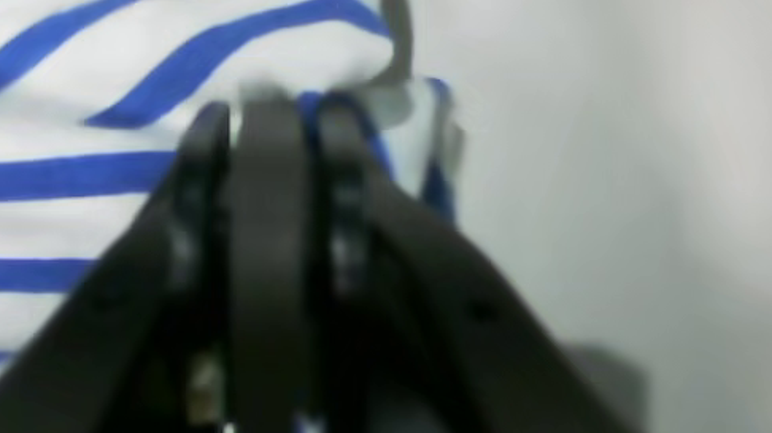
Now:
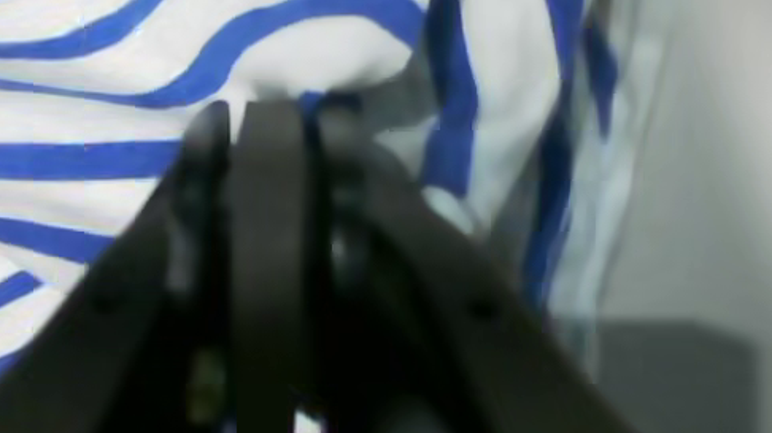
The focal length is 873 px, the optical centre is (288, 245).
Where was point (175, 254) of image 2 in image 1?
on the gripper
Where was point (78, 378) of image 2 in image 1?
on the gripper
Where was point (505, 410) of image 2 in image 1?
on the gripper
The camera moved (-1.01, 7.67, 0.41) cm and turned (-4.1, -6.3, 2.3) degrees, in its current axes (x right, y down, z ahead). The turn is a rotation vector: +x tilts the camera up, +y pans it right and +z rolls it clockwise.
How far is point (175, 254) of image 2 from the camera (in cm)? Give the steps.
Match in image 1: it moves with the camera, so can't triangulate
Depth by eye ≈ 9.0 cm
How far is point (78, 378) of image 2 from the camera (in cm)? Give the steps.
Match in image 1: it moves with the camera, so can't triangulate
Depth by eye ≈ 7.4 cm
